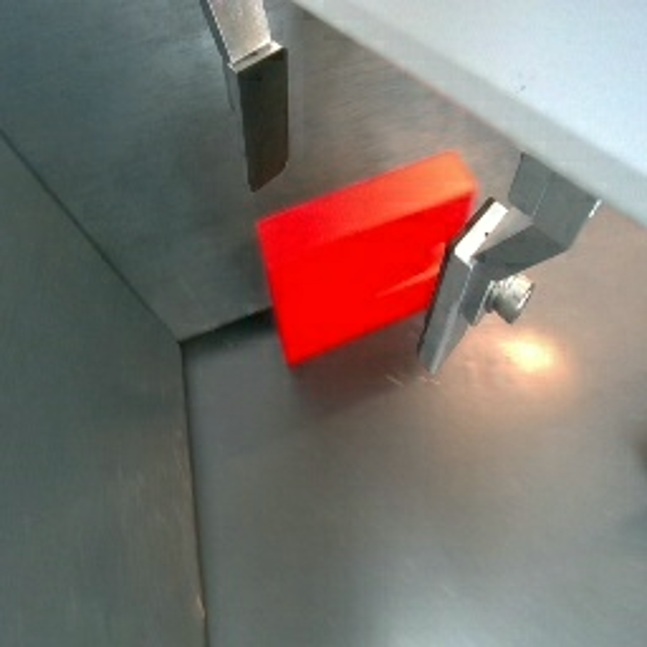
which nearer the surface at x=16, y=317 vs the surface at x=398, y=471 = surface at x=16, y=317
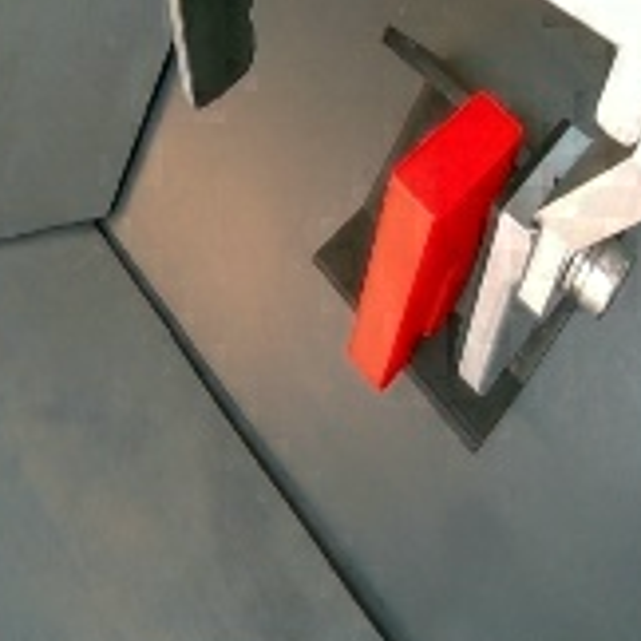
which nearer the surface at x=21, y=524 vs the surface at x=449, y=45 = surface at x=449, y=45
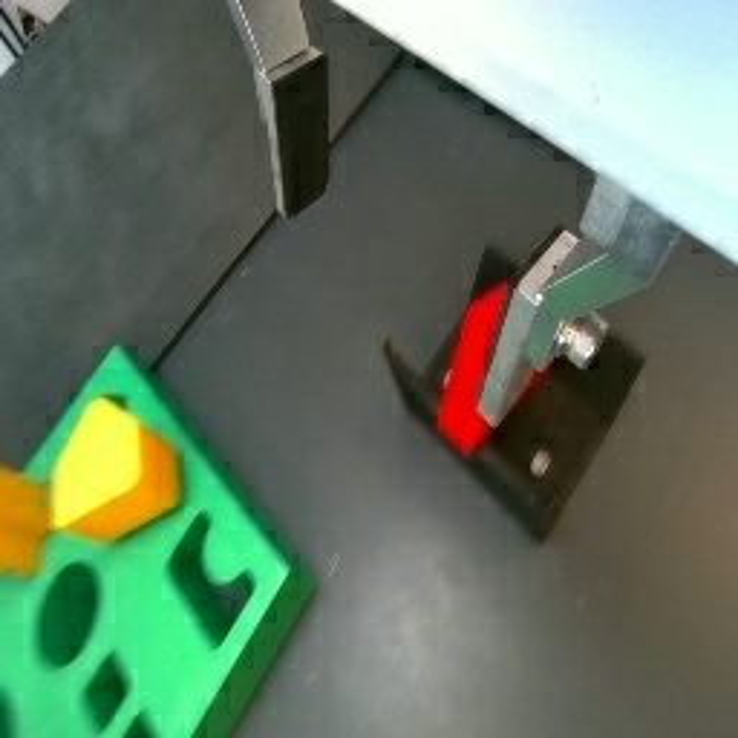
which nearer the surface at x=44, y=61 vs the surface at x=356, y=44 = surface at x=44, y=61
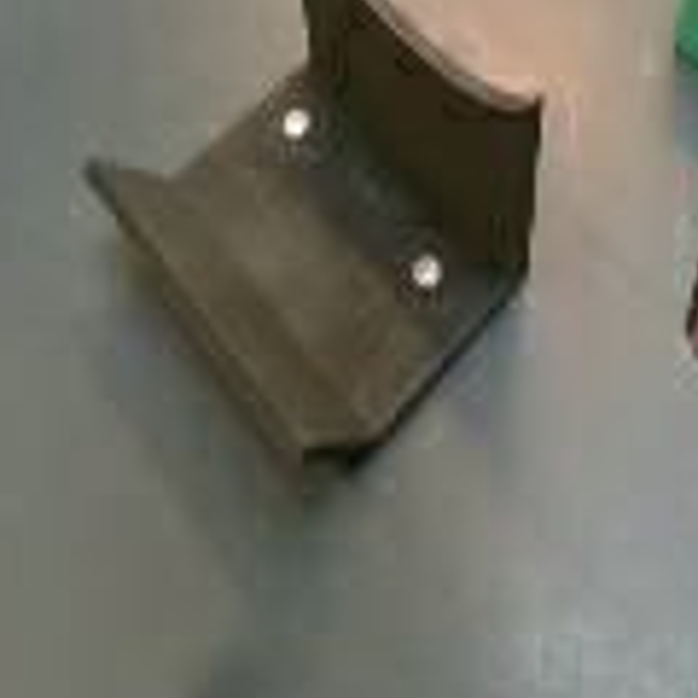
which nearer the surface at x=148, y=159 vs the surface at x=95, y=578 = surface at x=95, y=578
